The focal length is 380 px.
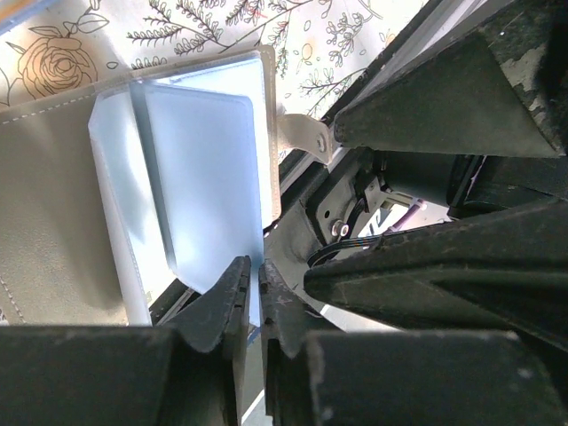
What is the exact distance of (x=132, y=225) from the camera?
0.172m

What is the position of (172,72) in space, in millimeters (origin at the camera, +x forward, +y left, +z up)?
(168, 50, 63)

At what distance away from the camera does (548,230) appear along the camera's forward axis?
0.211 feet

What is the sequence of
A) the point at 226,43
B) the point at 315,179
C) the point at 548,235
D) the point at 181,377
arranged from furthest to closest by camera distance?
the point at 315,179 > the point at 226,43 > the point at 548,235 > the point at 181,377

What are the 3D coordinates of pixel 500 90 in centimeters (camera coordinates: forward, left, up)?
(11.8, -6.4, 3.7)

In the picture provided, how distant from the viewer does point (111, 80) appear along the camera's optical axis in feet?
0.491

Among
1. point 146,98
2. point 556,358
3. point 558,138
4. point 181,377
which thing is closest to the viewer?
point 181,377

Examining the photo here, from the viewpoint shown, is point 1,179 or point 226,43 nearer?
point 1,179

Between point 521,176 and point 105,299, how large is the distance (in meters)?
0.233

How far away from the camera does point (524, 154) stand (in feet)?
0.436

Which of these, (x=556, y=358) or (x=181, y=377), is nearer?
(x=181, y=377)

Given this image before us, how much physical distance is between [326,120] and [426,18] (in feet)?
0.454

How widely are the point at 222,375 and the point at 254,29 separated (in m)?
0.177

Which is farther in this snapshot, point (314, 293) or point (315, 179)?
point (315, 179)

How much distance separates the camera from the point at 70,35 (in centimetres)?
13.4

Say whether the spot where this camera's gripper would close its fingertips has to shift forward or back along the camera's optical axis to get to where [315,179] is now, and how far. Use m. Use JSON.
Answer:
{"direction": "forward", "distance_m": 0.121}

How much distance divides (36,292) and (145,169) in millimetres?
69

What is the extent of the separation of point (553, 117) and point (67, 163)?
0.557 ft

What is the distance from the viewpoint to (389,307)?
93 millimetres

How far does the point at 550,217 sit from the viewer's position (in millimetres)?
65

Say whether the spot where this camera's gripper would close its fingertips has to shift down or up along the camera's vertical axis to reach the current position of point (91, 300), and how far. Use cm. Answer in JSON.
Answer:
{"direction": "down", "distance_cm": 2.0}

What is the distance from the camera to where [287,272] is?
28.3 centimetres

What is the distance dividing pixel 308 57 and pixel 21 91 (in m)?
0.155

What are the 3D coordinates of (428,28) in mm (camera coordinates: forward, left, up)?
(317, -116, 149)

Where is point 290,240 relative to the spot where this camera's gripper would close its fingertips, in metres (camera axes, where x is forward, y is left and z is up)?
(0.125, -0.017, 0.000)

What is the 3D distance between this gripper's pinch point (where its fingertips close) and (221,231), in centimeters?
1.9

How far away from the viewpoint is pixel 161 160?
16.0cm
